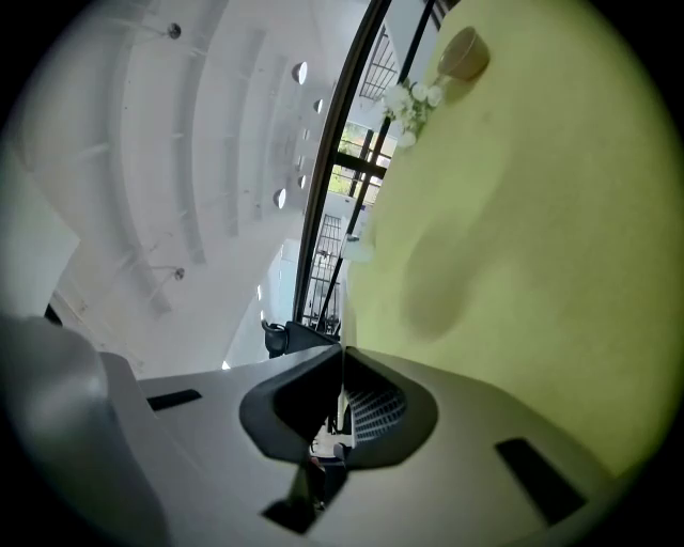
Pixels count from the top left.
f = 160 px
In this picture, how far from the camera is the surface at (421, 321), in cm? Reply in plain English.

Estimated at 22.2 centimetres.

What's the distance from my viewpoint to the surface at (450, 354), in cm? Reply in plain English.

About 15.6 centimetres from the camera.

Please determine whether the surface at (460, 243) is closer to the camera than the surface at (415, 290).

yes

Which would the camera see as farther away: the surface at (436, 313) or the surface at (398, 328)? Reply in plain English.

I think the surface at (398, 328).

Looking at this photo, what's the depth of the surface at (325, 256), in cm? Reply in plain English.

572.6 centimetres or so.

Estimate how far the surface at (398, 328) lies from the surface at (415, 290) in the physical scene. Give it in cm. Reply in plain English.

~7.9 centimetres

